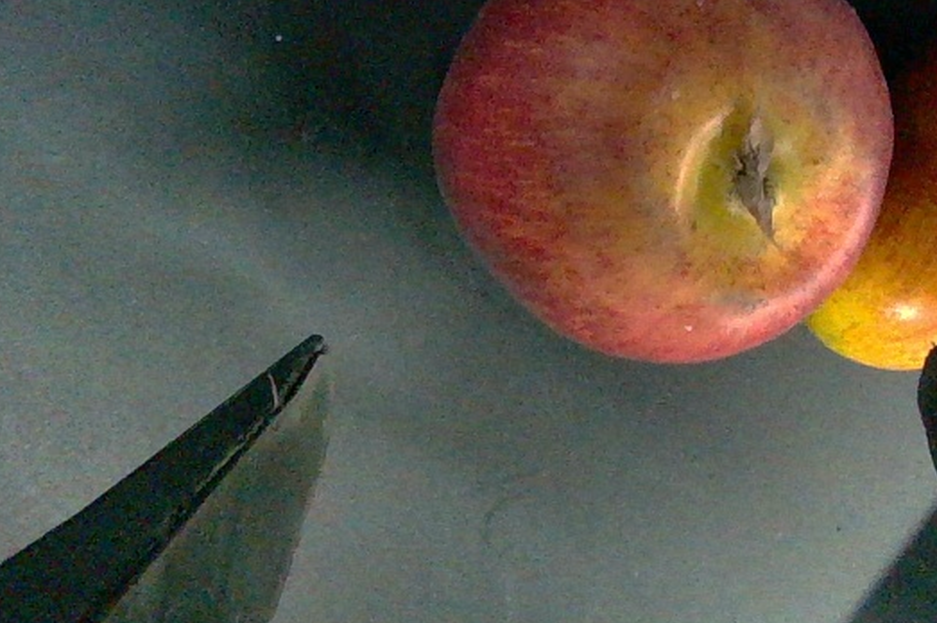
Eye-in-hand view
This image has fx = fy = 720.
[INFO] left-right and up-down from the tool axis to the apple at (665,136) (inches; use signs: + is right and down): [0, -1]
